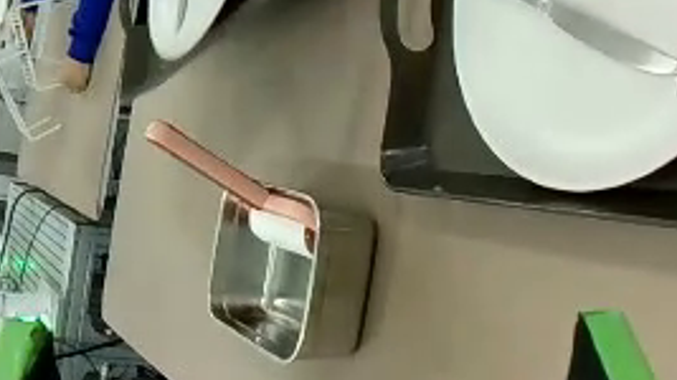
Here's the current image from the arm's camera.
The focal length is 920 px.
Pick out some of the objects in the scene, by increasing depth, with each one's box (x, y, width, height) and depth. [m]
1. pink handled brush: [145, 122, 172, 134]; 0.698 m
2. rectangular metal container: [210, 193, 165, 169]; 0.767 m

